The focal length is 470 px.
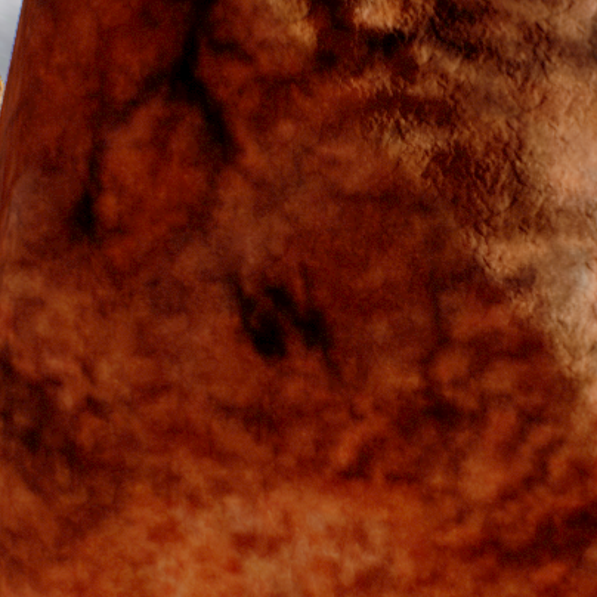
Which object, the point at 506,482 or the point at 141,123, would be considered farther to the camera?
the point at 141,123

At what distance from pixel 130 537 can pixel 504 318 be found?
2.09 meters

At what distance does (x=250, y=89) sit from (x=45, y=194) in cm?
125

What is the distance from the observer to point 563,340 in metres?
1.85

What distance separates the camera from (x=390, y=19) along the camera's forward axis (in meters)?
1.87

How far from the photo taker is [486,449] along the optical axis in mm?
2001

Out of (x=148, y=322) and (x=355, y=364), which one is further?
(x=148, y=322)

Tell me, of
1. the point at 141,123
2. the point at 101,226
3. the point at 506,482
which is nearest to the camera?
the point at 506,482

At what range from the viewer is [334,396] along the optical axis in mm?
2126

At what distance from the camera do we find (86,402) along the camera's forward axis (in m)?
2.47

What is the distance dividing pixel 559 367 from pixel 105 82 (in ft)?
7.81

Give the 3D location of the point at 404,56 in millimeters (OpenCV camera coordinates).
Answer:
(441, -1002, 1864)

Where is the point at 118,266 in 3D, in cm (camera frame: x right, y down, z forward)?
(-80, -15, 230)

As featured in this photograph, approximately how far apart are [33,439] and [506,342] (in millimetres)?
2407

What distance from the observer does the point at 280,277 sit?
208cm

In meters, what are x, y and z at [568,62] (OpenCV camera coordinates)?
(1.19, -1.04, 1.88)

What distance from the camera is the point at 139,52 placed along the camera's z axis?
2.16m

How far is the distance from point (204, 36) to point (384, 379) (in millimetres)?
1625

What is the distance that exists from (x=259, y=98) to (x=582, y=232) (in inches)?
58.2

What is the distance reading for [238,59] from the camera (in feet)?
6.36

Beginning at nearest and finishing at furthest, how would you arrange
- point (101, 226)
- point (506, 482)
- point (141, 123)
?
point (506, 482)
point (141, 123)
point (101, 226)

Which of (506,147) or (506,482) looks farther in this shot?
(506,482)

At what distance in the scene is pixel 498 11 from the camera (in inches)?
74.1
